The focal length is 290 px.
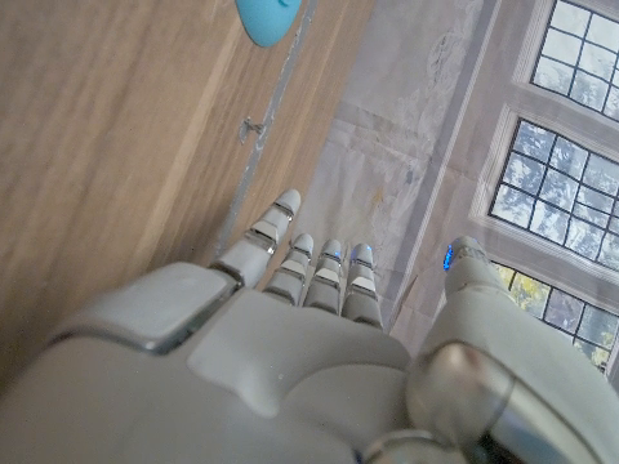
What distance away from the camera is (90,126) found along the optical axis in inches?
3.71

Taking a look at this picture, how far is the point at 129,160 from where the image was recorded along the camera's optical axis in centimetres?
11.2

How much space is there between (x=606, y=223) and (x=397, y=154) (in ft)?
1.213

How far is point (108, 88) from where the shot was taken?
9.6 centimetres

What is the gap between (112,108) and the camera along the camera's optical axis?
3.90 inches

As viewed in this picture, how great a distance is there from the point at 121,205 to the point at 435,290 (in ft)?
1.409

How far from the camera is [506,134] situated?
455mm

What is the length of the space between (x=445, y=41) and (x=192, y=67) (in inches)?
20.79

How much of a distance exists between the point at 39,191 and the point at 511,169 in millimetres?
552

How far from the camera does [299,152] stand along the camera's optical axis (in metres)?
0.349

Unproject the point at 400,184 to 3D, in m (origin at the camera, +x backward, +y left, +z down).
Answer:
(-0.465, -0.153, -0.072)

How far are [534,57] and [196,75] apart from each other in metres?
0.599

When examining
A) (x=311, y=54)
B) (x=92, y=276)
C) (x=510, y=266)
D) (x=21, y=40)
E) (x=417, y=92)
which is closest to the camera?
(x=21, y=40)

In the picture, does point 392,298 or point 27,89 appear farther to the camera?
point 392,298

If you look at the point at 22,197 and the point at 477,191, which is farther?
the point at 477,191

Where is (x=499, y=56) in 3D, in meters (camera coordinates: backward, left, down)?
(-0.476, -0.334, -0.284)

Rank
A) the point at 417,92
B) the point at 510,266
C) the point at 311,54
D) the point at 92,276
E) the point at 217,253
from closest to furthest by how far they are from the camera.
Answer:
1. the point at 92,276
2. the point at 217,253
3. the point at 311,54
4. the point at 510,266
5. the point at 417,92

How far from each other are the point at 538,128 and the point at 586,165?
0.330 feet

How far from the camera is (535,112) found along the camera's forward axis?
456 mm

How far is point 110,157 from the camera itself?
0.104 meters

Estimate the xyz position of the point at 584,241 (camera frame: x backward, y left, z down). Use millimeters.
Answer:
(-429, -459, 15)

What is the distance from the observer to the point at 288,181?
34.2 cm
